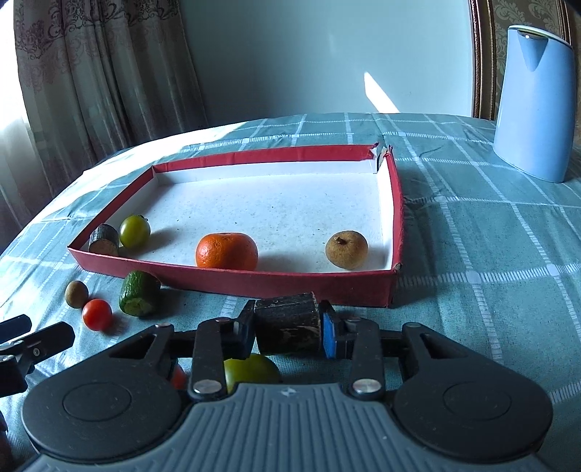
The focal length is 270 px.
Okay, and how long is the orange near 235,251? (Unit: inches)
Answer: 1.7 in
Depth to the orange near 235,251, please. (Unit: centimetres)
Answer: 17.7 cm
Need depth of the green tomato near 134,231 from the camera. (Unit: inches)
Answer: 9.3 in
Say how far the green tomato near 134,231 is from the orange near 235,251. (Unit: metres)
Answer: 0.132 m
